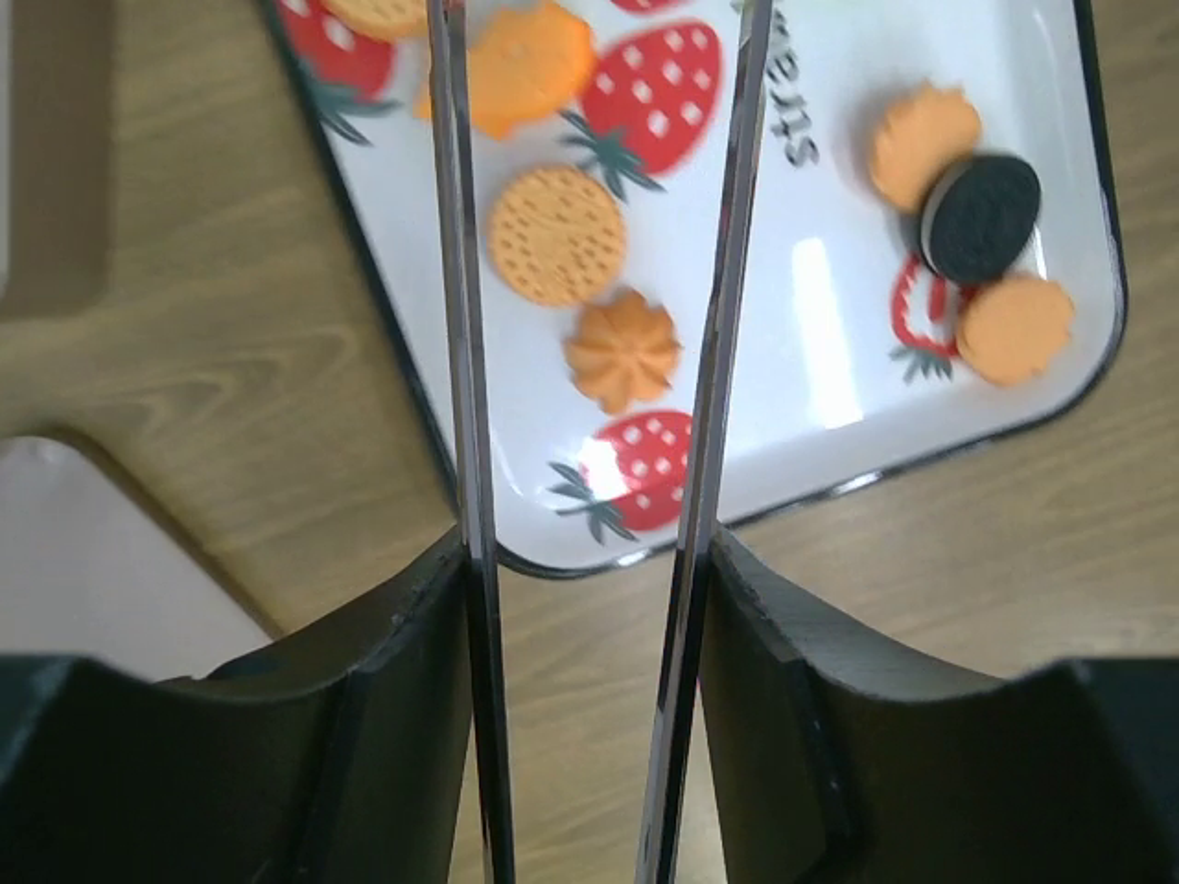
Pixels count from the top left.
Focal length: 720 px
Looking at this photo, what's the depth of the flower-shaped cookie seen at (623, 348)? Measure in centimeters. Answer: approximately 26.2 centimeters
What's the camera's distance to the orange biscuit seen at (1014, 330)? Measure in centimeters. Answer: approximately 26.6 centimeters
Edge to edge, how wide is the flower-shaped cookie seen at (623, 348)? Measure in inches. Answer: approximately 1.6 inches
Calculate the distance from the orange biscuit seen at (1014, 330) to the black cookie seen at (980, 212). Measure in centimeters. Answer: approximately 4.7 centimeters
